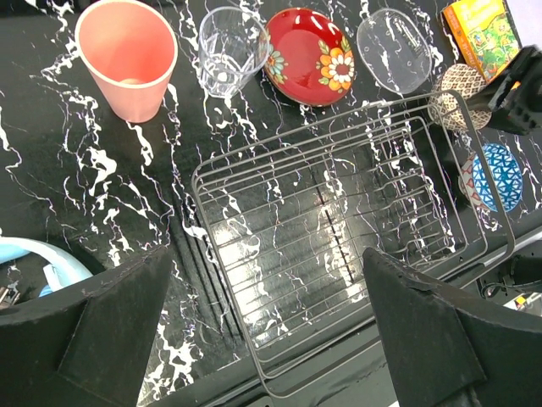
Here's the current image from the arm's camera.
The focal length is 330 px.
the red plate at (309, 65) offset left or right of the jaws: Right: 5.7 centimetres
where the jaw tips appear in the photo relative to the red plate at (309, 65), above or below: Below
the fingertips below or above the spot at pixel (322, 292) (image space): Above
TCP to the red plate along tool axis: 41.4 centimetres
